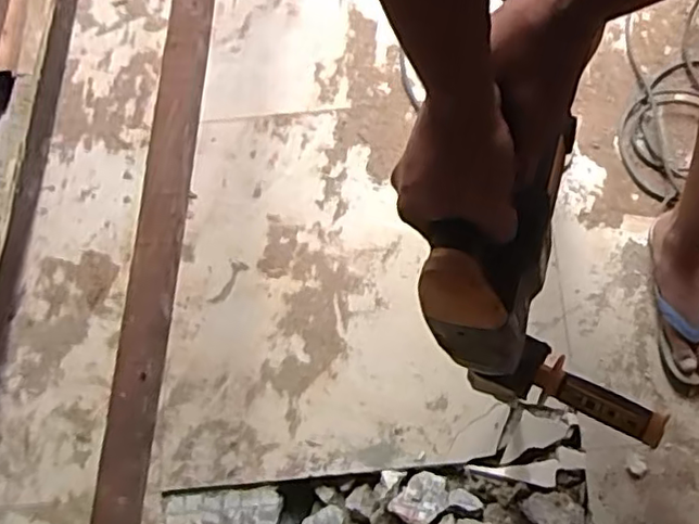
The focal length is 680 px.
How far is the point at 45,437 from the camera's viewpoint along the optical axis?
1087 millimetres

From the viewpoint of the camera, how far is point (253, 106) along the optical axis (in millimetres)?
1265

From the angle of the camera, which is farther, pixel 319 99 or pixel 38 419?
pixel 319 99

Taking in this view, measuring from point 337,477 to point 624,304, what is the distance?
0.50 m

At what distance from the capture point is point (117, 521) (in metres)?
0.76

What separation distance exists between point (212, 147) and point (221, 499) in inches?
22.98

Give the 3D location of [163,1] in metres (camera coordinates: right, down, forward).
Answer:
(-0.333, -0.480, 1.427)

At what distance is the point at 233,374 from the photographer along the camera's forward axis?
3.527ft

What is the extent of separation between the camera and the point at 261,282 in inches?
44.41

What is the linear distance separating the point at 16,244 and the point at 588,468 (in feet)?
3.17

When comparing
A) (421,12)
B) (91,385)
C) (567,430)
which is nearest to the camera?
(421,12)

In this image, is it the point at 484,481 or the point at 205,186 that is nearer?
the point at 484,481

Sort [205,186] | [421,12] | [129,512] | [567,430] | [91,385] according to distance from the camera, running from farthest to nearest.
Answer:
[205,186] → [91,385] → [567,430] → [129,512] → [421,12]

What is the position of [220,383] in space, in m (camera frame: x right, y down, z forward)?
(-0.189, 0.189, 1.073)

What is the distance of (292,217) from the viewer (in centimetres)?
115.8

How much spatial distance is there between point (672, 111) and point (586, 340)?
430mm

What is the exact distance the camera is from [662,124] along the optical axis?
3.523 ft

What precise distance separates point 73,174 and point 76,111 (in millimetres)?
133

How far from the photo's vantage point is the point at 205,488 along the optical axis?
101.1 centimetres

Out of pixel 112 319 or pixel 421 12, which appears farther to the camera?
pixel 112 319

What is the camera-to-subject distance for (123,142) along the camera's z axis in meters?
1.29

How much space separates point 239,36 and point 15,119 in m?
0.39

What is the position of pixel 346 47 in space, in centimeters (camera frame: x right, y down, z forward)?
(0.5, -37.8, 128.3)
